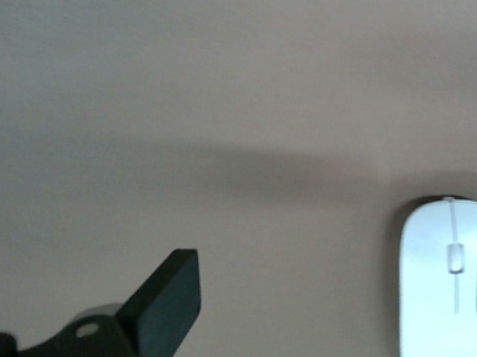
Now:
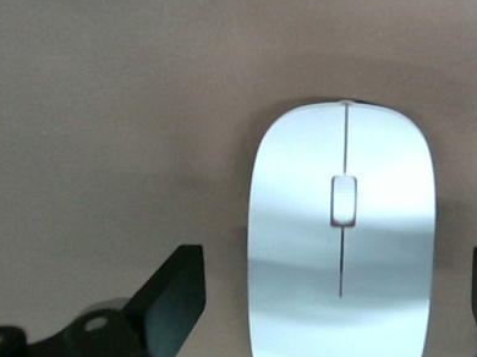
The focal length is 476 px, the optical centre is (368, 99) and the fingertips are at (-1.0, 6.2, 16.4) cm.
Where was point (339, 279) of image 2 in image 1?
[455, 305]
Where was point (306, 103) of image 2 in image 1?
[426, 201]
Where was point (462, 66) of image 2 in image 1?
out of view
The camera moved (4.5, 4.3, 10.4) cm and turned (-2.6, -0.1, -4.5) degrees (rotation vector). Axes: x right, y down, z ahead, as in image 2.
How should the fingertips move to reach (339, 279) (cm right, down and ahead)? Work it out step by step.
In image 1: (455, 305)
Lens distortion: small
Corrected for the turn = (455, 305) rotated by (2.6, 0.1, 4.5) degrees = (439, 286)
Parallax in x = 439 - 339 = 100 px
Pixels from centre = 439 - 368 = 71 px
Depth = (focal length · move right - pixels from centre · move ahead) / parallax = (476 · 4.5 - 71 · 10.4) / 100 = (2142 - 738.4) / 100 = 1403.6 / 100 = 14.0 cm
Right of the camera = (x - centre x) · depth / focal length = (339 - 368) · 14.0 / 476 = -0.9 cm
Down from the camera = (y - centre y) · depth / focal length = (279 - 99) · 14.0 / 476 = 5.3 cm
Offset = (right, down, depth) - fingertips = (-0.9, 5.3, 14.0) - (-1.0, 6.2, 16.4) = (0.1, -0.9, -2.4) cm
Between the fingers? maybe
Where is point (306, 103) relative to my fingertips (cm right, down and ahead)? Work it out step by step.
In image 1: (426, 201)
Lens distortion: small
Corrected for the turn = (426, 201) rotated by (2.6, 0.1, 4.5) degrees = (419, 183)
Parallax in x = 419 - 306 = 113 px
Pixels from centre = 419 - 368 = 51 px
Depth = (focal length · move right - pixels from centre · move ahead) / parallax = (476 · 4.5 - 51 · 10.4) / 113 = (2142 - 530.4) / 113 = 1611.6 / 113 = 14.3 cm
Right of the camera = (x - centre x) · depth / focal length = (306 - 368) · 14.3 / 476 = -1.9 cm
Down from the camera = (y - centre y) · depth / focal length = (103 - 99) · 14.3 / 476 = 0.1 cm
Offset = (right, down, depth) - fingertips = (-1.9, 0.1, 14.3) - (-1.0, 6.2, 16.4) = (-0.9, -6.1, -2.1) cm
Between the fingers? no
